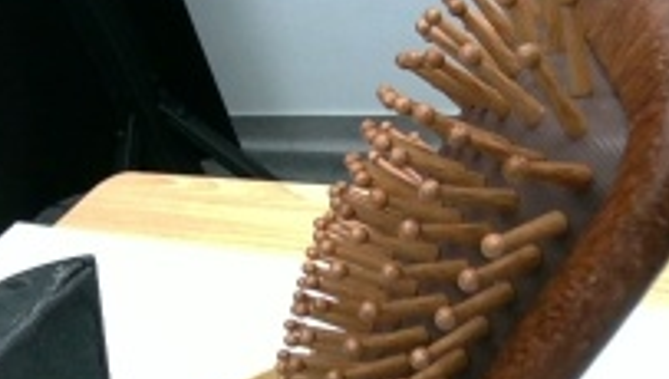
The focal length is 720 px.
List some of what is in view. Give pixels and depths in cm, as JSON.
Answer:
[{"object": "brush", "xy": [581, 255], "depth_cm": 8.7}]

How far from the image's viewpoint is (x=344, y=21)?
152.7 cm

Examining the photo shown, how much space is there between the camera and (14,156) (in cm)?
140.7

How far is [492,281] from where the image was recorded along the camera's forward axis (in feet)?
0.31

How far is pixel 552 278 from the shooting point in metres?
0.09

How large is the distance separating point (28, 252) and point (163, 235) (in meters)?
0.11

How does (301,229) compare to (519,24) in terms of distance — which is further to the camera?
(301,229)

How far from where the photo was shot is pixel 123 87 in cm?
145.9

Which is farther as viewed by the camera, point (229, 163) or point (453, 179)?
point (229, 163)

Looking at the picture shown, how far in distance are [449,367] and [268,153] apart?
1.71 meters

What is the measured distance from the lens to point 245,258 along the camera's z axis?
437mm

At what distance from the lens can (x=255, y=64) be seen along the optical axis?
1.71 meters

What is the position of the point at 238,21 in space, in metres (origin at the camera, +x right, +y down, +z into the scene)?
(-0.214, -0.378, 1.657)

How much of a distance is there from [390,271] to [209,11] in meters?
1.67

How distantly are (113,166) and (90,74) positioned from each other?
0.20 meters

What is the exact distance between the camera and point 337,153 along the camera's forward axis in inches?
66.81

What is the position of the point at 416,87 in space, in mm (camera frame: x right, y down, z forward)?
(178, -217, 1550)
